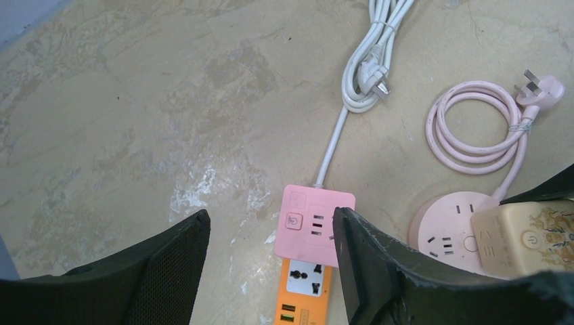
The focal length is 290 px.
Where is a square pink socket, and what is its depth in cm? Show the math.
Pixel: (304, 240)
Edges: (308, 261), (320, 188)
Apparent size = sqrt((320 - 308)**2 + (261 - 188)**2) = 74 px
True size ~ 5.8 cm
Depth = focal length * true size / apparent size = 290 * 5.8 / 74 = 22.7 cm
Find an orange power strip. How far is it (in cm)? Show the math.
Pixel: (302, 308)
Edges: (279, 291), (328, 298)
Apparent size = sqrt((328 - 279)**2 + (298 - 291)**2) = 49 px
True size ~ 4.8 cm
Depth = focal length * true size / apparent size = 290 * 4.8 / 49 = 28.4 cm
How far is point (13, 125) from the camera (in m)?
0.384
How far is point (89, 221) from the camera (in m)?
0.347
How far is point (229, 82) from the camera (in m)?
0.363
